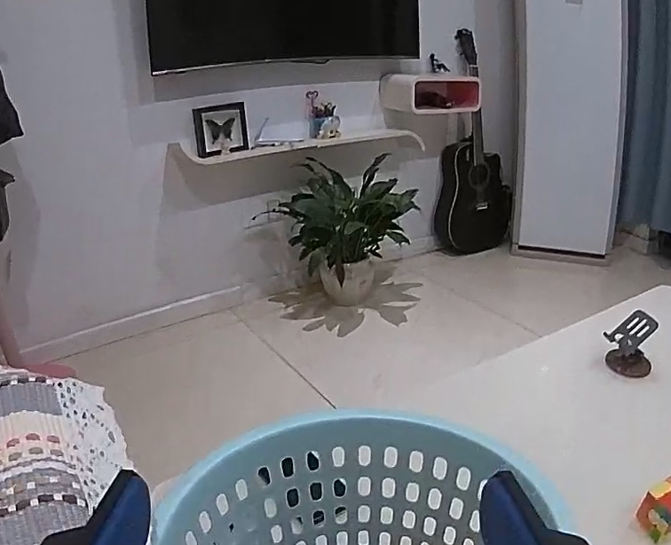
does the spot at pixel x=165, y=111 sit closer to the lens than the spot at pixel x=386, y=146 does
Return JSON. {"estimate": true}
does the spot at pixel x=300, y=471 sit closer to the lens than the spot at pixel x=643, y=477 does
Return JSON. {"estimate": true}
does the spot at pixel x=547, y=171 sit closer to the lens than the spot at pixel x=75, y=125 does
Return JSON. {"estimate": false}
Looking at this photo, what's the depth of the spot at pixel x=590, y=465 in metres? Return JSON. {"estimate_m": 0.67}
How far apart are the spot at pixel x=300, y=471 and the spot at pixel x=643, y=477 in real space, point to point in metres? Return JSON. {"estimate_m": 0.52}
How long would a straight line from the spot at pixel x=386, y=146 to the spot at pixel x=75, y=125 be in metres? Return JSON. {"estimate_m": 1.22}
